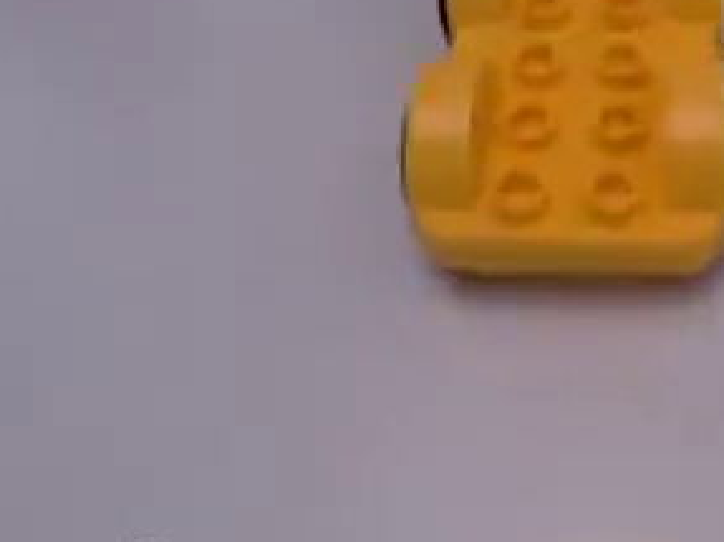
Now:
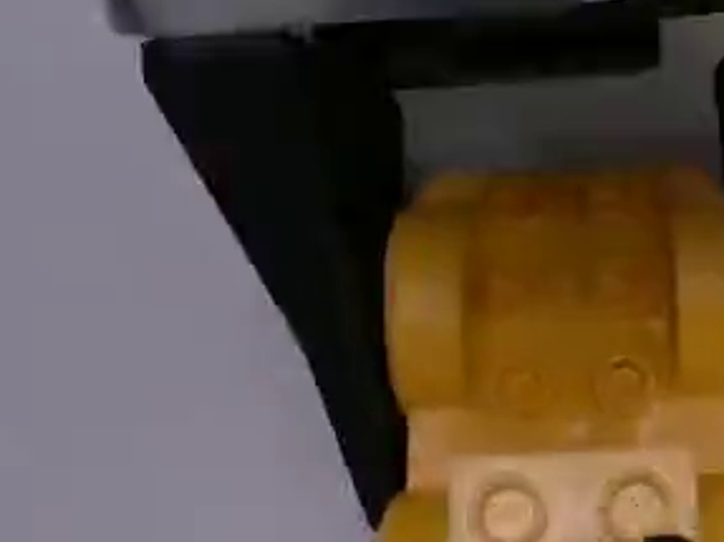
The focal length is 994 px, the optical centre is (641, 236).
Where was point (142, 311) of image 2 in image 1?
[254, 5]
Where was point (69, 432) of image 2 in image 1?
[183, 69]
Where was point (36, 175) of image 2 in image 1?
out of view
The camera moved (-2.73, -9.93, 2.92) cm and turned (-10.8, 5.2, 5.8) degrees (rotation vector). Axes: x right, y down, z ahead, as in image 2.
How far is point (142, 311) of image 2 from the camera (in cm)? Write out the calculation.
In image 1: (254, 5)
Lens distortion: small
Corrected for the turn = (254, 5) rotated by (10.8, -5.2, -5.8) degrees = (83, -168)
Parallax in y = -168 − 311 = -479 px
Pixels from centre = -168 − 236 = -404 px
Depth = (focal length × move down − pixels from centre × move ahead) ÷ parallax = (994 × (-9.93) − (-404) × 2.92) ÷ (-479) = (-9870.42 − (-1179.68)) ÷ (-479) = -8690.74 ÷ (-479) = 18.1 cm
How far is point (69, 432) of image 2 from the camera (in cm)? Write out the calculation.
In image 1: (183, 69)
Lens distortion: too large to triangulate
Depth ≈ 17.1 cm
